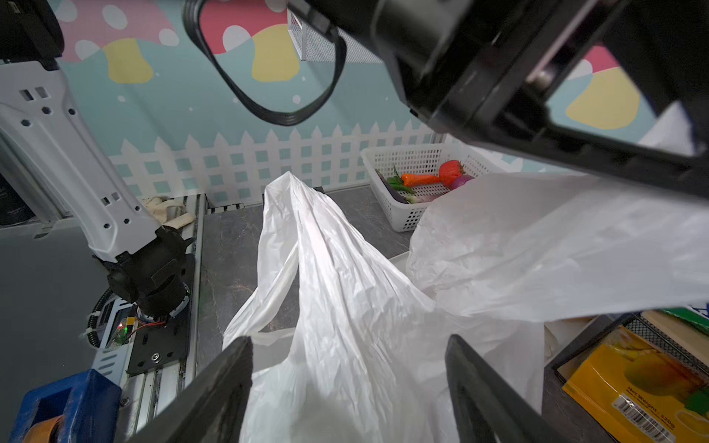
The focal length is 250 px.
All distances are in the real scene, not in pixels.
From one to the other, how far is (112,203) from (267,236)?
0.785 ft

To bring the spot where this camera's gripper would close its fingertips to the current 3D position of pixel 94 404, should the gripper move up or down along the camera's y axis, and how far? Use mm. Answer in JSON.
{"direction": "down", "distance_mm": 151}

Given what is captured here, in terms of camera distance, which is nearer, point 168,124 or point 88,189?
point 88,189

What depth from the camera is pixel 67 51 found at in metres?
0.424

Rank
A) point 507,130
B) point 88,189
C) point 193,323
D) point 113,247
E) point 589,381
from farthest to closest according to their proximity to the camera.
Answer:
point 193,323
point 589,381
point 113,247
point 88,189
point 507,130

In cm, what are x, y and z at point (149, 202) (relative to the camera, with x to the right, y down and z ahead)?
(-45.1, -2.0, 56.2)

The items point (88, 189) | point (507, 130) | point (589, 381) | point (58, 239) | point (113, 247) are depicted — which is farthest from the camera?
point (58, 239)

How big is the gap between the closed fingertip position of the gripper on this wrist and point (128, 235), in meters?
0.332

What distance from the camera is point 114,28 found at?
43.0cm

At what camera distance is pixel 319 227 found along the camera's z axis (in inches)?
5.67

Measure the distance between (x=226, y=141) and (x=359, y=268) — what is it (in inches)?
23.20

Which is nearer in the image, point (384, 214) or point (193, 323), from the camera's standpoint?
point (193, 323)

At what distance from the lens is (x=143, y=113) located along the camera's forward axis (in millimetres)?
511

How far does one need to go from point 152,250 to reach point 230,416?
0.326 m

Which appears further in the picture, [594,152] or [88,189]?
[88,189]

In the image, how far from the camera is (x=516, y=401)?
6.2 cm

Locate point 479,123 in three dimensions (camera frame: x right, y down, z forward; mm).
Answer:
(35, -22, 65)

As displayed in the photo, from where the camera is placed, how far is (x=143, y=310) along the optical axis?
1.233ft

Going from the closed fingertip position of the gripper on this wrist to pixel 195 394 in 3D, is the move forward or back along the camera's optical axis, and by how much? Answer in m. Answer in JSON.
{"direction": "back", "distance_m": 0.028}

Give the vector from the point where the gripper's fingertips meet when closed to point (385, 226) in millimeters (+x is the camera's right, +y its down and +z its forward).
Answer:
(91, -17, 518)

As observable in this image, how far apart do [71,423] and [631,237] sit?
0.444 m

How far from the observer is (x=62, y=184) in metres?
0.251

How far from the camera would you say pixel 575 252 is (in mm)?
94

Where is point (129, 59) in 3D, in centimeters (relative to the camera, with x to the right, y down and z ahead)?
(-40.6, -26.5, 45.8)

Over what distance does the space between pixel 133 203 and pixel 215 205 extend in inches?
15.73

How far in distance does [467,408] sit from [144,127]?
2.253ft

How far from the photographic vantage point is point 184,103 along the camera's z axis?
52.8cm
